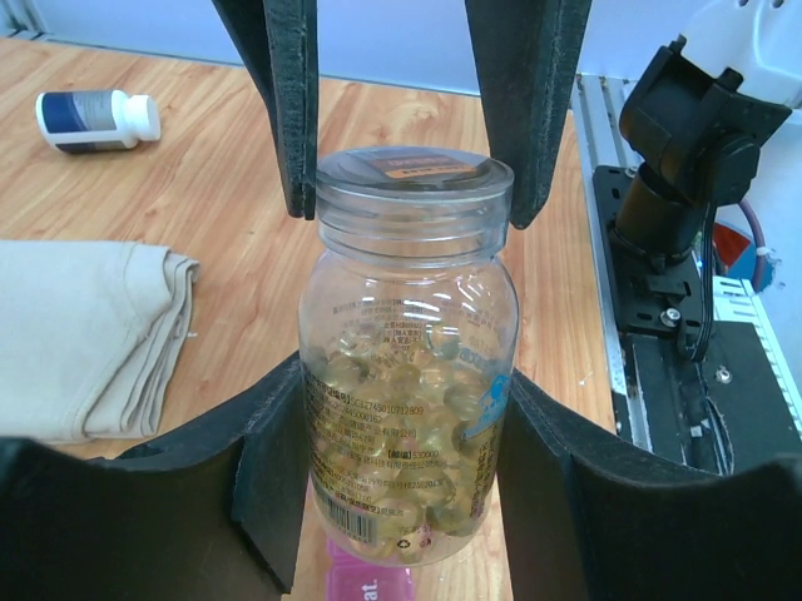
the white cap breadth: 28 mm
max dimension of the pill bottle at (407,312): 97 mm
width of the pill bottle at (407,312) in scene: 47 mm
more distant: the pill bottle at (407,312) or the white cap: The white cap
